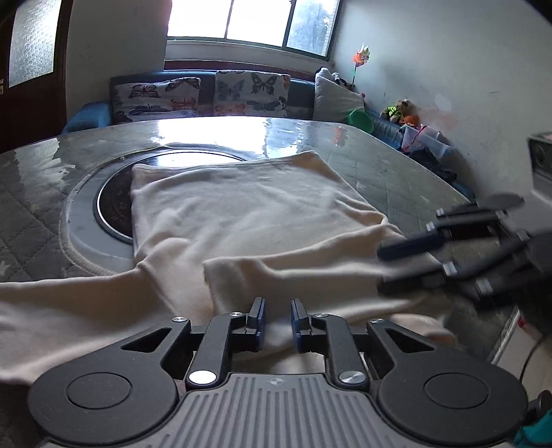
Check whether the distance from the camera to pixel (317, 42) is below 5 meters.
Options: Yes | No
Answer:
Yes
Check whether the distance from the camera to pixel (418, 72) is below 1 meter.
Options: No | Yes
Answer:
No
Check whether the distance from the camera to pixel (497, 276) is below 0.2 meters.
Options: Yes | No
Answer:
Yes
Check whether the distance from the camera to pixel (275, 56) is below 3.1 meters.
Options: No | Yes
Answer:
Yes
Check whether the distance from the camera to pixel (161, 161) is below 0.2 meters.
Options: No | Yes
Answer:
No
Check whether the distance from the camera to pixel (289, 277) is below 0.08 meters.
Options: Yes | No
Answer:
No
